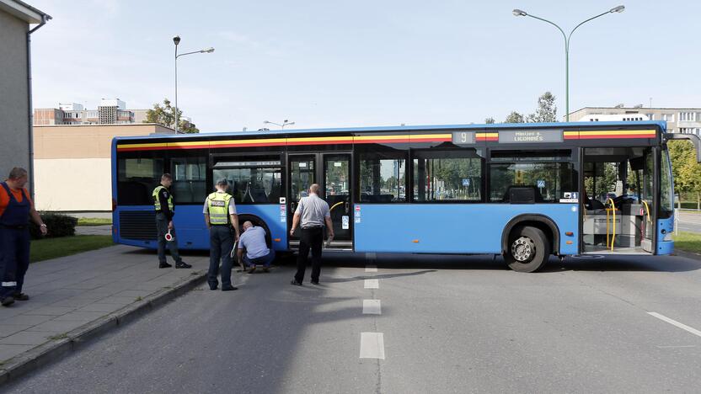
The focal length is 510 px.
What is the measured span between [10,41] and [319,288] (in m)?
14.3

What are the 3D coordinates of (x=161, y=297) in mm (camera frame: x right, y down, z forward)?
(-2746, 1462, 7438)

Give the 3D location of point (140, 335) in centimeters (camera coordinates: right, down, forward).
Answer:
(-238, 157, 580)

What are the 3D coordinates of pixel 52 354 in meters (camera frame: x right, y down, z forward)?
(-2.83, 1.50, 4.86)

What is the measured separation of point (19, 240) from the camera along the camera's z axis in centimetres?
687

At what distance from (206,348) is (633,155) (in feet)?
30.6

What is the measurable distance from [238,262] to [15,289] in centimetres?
437

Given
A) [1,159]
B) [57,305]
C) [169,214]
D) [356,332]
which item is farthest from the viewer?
[1,159]

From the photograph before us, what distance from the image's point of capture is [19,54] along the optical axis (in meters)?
16.7

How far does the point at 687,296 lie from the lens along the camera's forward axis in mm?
8023

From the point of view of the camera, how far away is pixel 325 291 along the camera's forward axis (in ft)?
27.5

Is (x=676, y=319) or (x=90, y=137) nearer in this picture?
(x=676, y=319)

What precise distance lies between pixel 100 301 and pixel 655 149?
10292 mm

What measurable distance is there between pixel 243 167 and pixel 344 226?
8.80 feet

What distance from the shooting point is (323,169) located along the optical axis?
11.2 m

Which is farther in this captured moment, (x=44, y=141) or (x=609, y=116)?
(x=44, y=141)

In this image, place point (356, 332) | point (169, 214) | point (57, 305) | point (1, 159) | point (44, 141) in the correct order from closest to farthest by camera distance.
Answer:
point (356, 332) → point (57, 305) → point (169, 214) → point (1, 159) → point (44, 141)

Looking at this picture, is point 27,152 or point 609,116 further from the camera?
point 27,152

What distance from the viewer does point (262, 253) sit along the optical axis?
1026 cm

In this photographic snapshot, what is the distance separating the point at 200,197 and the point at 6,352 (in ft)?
24.3

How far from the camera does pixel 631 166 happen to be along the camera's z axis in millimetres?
10766

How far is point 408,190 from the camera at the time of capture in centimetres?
1082

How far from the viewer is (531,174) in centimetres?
1040
